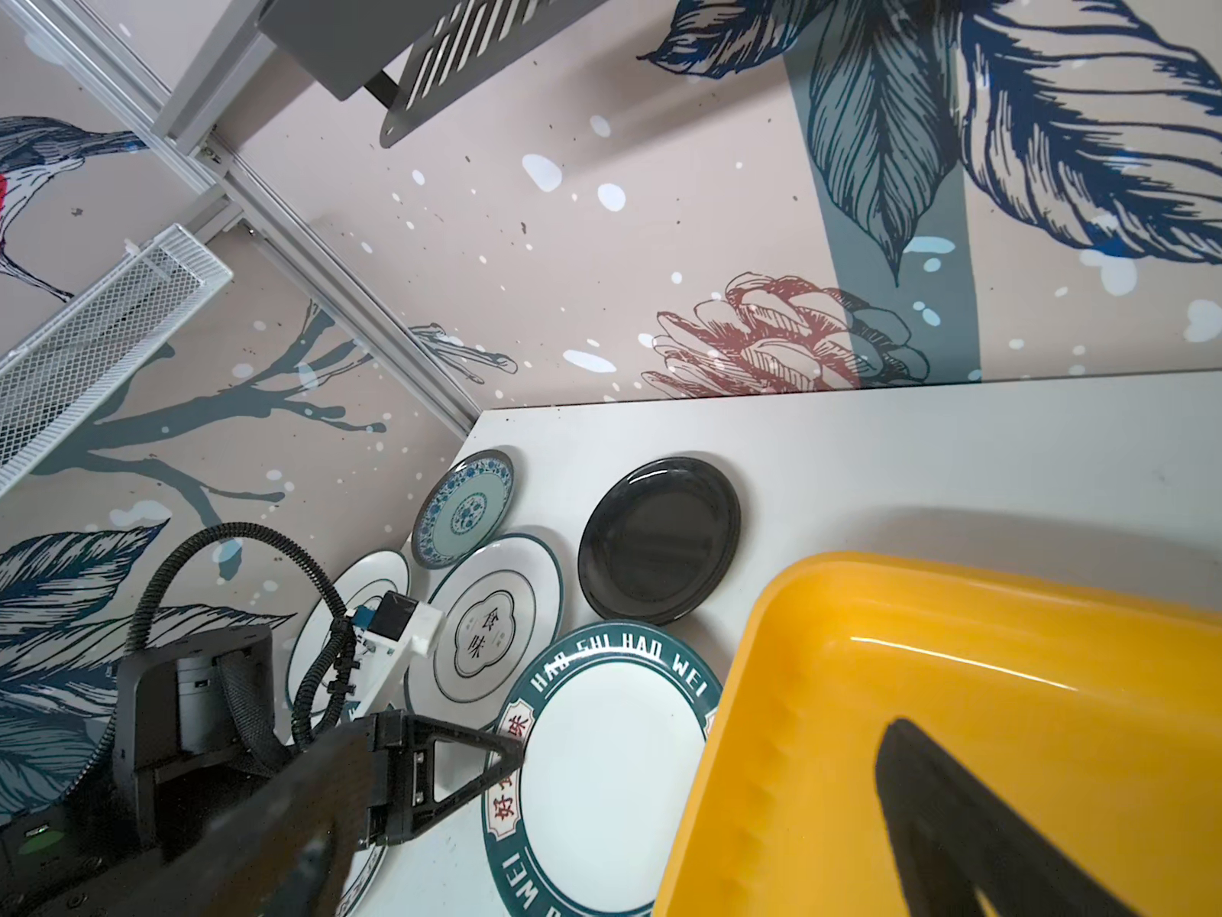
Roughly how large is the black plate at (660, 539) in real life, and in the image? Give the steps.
Real span ~ 14.1 cm
Edge pixels: (649, 622), (669, 457)
Span in the image = sqrt((669 - 649)**2 + (622 - 457)**2) = 166 px
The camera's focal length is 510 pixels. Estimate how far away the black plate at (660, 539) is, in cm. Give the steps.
Depth = focal length * real span / span in the image = 510 * 14.1 / 166 = 43.3 cm
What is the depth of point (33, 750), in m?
0.454
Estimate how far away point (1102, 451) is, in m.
0.319
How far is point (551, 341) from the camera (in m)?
0.584
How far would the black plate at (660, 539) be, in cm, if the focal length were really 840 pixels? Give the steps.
Depth = focal length * real span / span in the image = 840 * 14.1 / 166 = 71.3 cm
